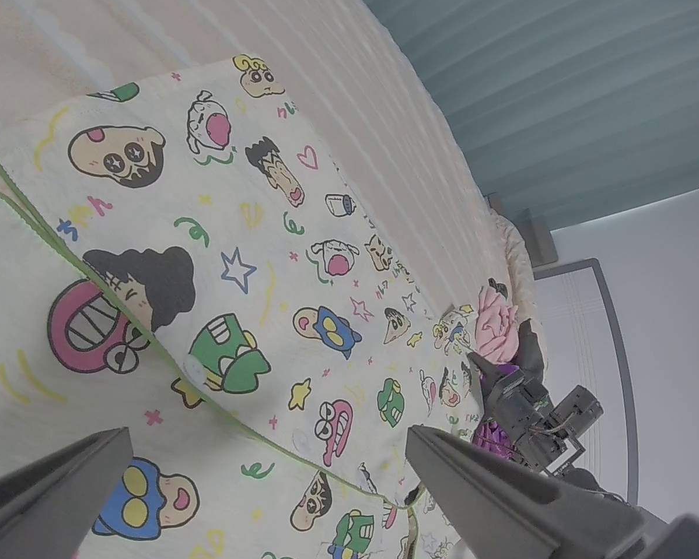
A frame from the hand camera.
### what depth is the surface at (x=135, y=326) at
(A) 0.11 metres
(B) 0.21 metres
(A) 0.11 metres

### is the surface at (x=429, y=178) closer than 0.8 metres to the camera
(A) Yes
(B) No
(A) Yes

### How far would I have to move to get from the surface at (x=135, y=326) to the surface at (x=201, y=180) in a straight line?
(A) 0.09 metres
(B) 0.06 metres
(A) 0.09 metres

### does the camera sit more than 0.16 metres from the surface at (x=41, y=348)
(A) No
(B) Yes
(A) No

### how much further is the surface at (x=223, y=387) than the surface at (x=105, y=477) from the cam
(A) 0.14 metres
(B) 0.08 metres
(B) 0.08 metres

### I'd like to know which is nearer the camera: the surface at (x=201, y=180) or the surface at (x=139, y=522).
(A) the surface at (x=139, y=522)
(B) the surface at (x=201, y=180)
(A) the surface at (x=139, y=522)

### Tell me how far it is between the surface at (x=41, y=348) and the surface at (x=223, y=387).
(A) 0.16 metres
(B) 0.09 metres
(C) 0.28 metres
(B) 0.09 metres

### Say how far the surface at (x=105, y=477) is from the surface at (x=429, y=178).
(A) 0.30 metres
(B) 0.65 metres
(B) 0.65 metres

